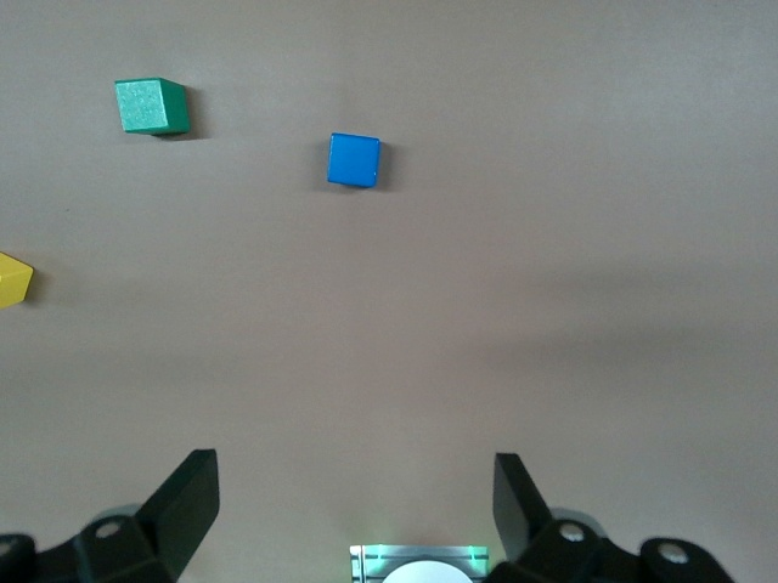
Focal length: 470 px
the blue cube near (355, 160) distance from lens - 19in
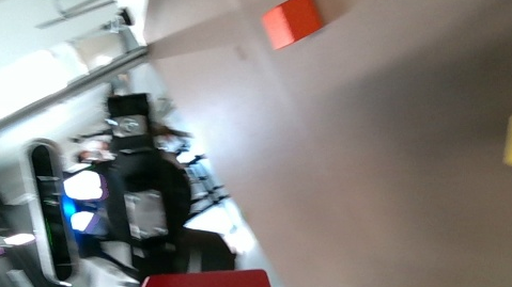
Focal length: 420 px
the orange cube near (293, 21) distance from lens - 21in
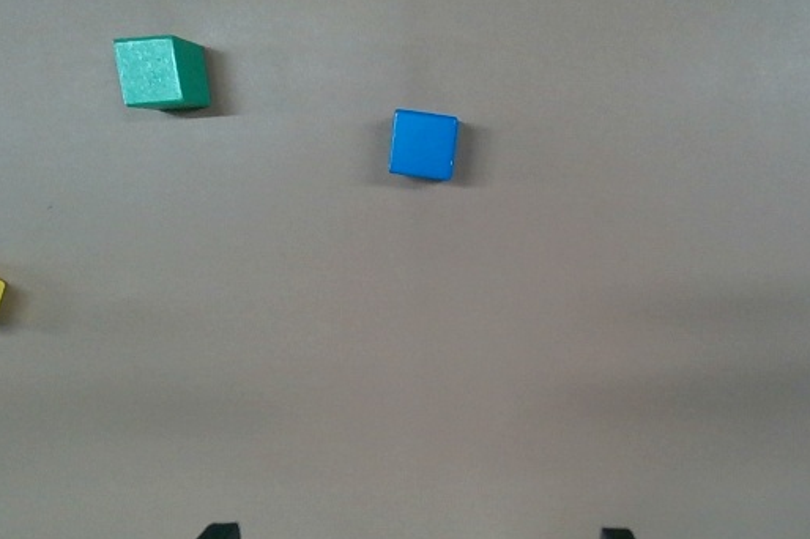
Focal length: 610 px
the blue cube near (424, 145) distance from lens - 19in
